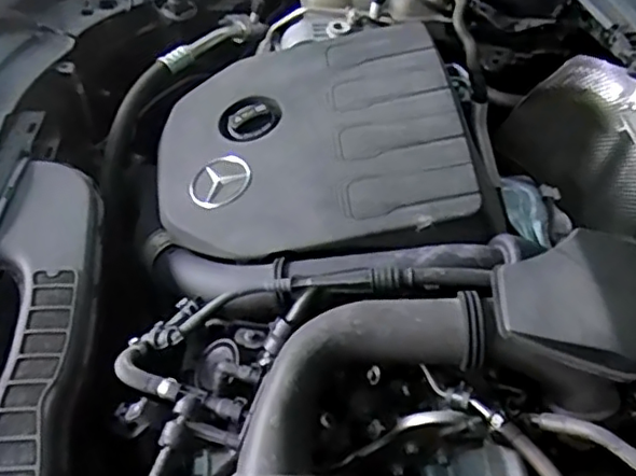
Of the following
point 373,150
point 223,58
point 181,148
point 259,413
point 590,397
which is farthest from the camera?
point 223,58

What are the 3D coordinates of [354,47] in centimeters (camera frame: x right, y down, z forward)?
(4.3, -22.8, 77.5)

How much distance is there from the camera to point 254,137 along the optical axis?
708mm

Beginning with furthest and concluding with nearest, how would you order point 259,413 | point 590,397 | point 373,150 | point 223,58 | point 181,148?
point 223,58
point 181,148
point 373,150
point 590,397
point 259,413

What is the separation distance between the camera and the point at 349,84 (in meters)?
0.73

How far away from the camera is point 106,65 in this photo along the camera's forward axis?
32.81 inches

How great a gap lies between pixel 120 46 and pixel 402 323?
0.56m

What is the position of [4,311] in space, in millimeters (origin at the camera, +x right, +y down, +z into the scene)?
(-275, 65, 568)

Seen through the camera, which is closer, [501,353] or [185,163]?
[501,353]

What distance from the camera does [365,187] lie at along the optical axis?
63.5 centimetres

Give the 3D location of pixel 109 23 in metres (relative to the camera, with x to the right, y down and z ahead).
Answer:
(-0.270, -0.278, 0.838)

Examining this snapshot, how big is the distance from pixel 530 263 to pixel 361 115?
0.842 feet

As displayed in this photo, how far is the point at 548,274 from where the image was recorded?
51.3 centimetres

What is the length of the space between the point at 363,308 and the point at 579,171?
0.53m

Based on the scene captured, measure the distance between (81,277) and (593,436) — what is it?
453 mm

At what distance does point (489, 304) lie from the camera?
524mm

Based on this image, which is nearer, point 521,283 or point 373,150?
point 521,283

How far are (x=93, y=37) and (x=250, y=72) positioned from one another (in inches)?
8.58

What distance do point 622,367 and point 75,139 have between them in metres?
0.68

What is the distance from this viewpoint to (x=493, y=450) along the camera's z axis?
56.3 cm

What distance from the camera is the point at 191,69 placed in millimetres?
863

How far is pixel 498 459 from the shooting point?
0.56 meters
